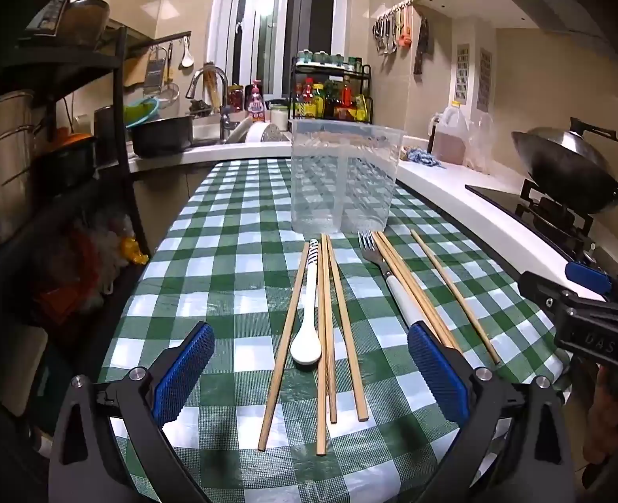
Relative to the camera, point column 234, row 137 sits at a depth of 34.0 in.
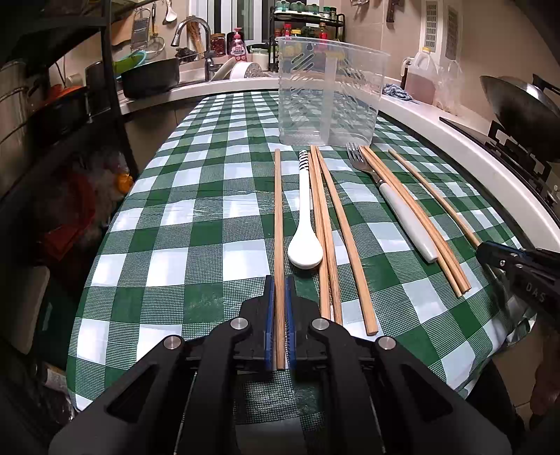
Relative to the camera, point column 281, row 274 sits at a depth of 5.3 in.
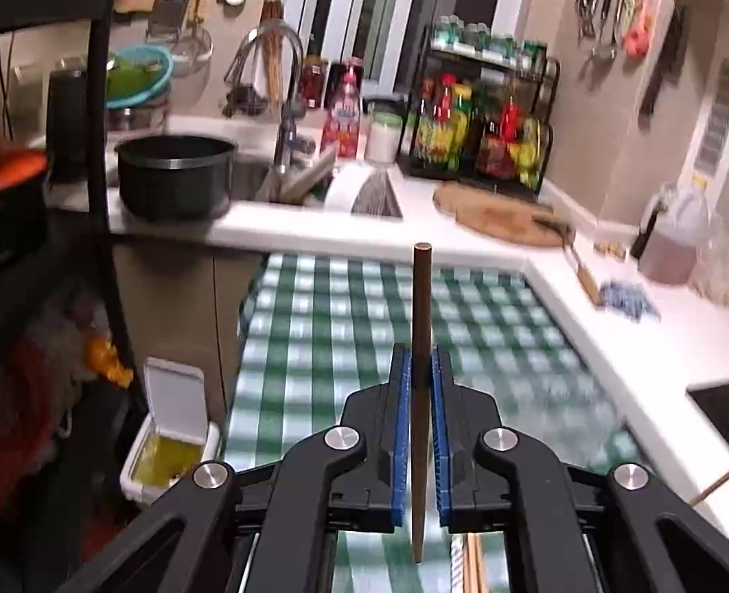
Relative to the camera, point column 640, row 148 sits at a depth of 30.1 in.
